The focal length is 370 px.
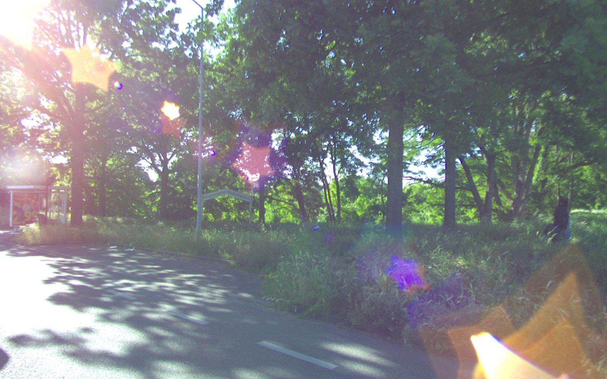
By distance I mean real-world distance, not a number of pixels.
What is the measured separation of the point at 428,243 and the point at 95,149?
20.7 metres

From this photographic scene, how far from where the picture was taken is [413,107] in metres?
5.92

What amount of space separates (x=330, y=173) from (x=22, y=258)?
59.2 feet

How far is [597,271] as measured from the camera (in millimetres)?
5318

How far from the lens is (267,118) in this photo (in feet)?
19.0

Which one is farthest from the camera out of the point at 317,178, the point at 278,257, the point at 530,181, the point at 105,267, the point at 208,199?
the point at 530,181

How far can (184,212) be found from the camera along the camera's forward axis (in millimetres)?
29760

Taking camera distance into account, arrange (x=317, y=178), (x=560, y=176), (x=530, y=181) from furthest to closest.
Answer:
1. (x=560, y=176)
2. (x=530, y=181)
3. (x=317, y=178)

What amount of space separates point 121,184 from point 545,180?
39.6 metres

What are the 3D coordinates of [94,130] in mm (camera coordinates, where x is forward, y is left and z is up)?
(20394, 11771, 3227)

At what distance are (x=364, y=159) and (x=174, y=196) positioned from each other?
14.8 metres

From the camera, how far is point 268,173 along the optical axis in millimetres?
20102

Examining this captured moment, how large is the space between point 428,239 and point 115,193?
32.8m

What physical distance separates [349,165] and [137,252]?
14.3 metres

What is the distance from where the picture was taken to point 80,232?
14.0m

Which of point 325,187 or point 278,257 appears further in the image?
point 325,187

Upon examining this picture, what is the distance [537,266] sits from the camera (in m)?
5.22

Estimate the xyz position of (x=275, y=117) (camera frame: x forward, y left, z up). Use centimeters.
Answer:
(580, 44, 109)

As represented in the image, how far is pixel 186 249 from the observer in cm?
1085

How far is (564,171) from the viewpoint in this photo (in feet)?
100

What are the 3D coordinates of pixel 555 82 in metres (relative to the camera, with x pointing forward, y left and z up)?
(4.53, -2.90, 1.20)

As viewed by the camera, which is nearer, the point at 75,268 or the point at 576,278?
the point at 576,278

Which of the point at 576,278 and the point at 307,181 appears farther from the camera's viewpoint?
the point at 307,181
